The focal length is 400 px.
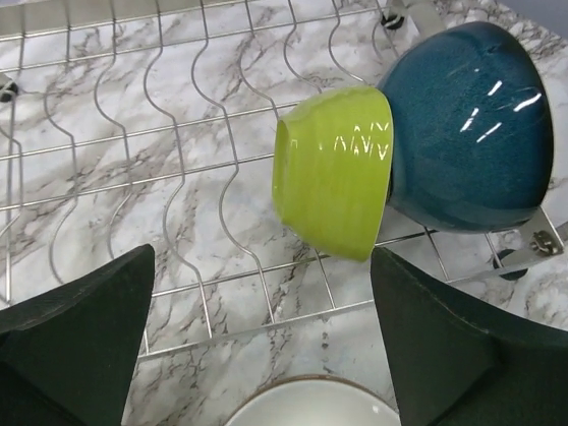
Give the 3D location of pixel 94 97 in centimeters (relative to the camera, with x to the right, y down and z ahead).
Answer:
(-17.7, -10.8, 36.6)

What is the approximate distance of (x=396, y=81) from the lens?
0.695 ft

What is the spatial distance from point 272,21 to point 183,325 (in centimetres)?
30.6

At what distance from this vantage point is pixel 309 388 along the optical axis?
213 millimetres

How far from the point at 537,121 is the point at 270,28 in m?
0.294

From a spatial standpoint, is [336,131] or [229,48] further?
[229,48]

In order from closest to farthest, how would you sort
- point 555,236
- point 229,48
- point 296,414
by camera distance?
point 296,414 → point 555,236 → point 229,48

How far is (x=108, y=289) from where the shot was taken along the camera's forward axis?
109 millimetres

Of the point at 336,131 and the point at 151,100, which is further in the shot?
the point at 151,100

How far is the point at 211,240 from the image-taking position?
316 mm

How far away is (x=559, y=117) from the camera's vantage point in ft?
1.189

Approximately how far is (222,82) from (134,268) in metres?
0.283

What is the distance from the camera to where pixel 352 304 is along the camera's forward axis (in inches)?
11.73

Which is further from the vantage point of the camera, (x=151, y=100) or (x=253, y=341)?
(x=151, y=100)

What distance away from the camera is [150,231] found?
31.8 centimetres

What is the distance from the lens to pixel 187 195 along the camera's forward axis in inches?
12.99

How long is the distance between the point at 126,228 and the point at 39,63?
0.204 meters

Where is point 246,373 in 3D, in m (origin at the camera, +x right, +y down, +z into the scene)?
(-0.026, 0.112, 0.280)

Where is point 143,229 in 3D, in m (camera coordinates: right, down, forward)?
(-0.113, 0.013, 0.319)

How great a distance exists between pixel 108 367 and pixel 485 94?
187 millimetres

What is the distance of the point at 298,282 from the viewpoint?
30.4cm

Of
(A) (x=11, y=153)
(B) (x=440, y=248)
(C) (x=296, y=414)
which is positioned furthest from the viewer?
(A) (x=11, y=153)

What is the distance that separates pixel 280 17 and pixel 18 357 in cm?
40.6
